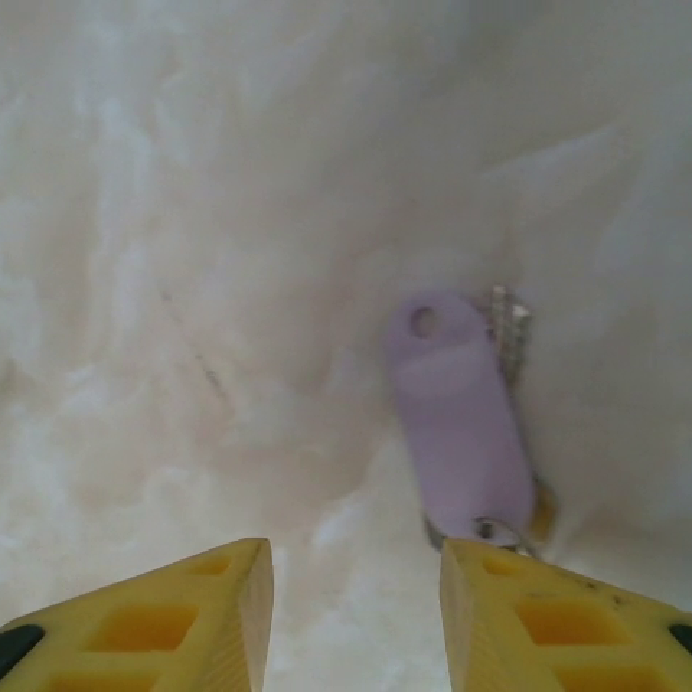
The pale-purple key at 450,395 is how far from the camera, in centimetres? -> 10.8 cm
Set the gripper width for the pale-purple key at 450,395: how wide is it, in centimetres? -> 2.2 cm
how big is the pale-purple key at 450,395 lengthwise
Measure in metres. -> 0.044 m
